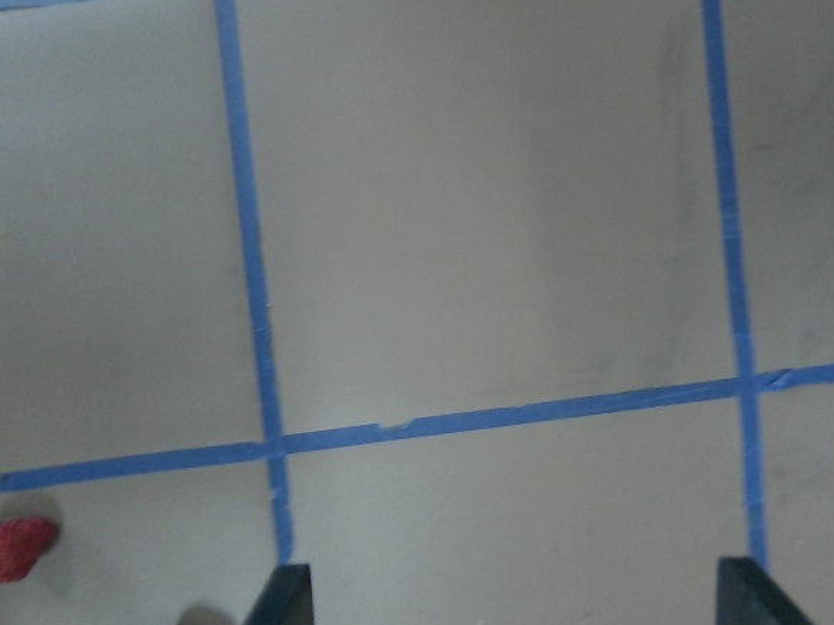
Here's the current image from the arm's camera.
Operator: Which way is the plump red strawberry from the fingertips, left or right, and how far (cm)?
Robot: Left: 22.3 cm.
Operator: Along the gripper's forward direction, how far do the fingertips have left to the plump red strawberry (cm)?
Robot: 15.1 cm.
